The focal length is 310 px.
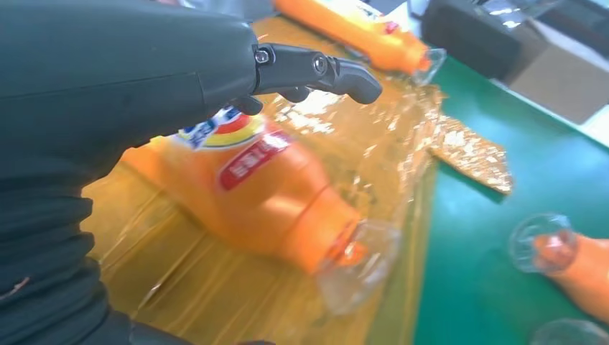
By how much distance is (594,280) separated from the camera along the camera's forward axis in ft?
0.922

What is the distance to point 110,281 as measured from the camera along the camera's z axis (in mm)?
169

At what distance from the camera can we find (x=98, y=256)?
17.5 cm

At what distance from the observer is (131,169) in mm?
221
